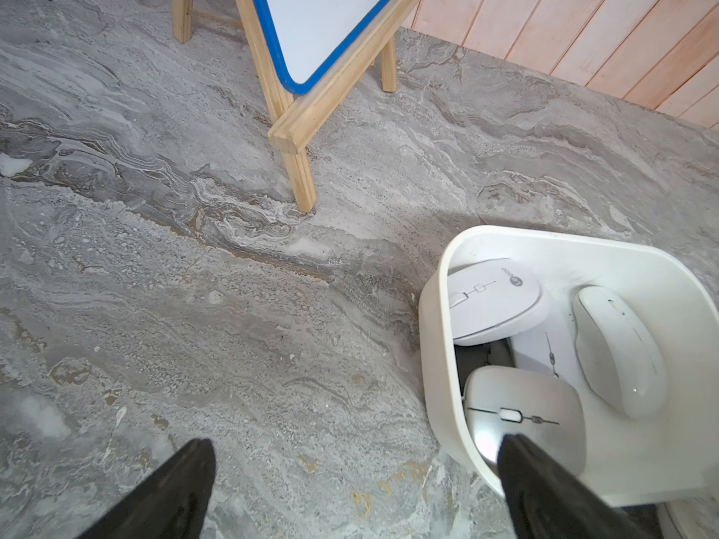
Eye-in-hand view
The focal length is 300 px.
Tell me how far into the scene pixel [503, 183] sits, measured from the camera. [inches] approximately 13.1 inches
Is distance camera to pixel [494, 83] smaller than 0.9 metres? yes
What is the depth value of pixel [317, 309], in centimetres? approximately 23.6 centimetres
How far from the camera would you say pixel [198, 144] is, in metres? approximately 0.266 metres
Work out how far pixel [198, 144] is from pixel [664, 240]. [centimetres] approximately 51.3 centimetres
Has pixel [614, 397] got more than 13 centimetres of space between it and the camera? yes
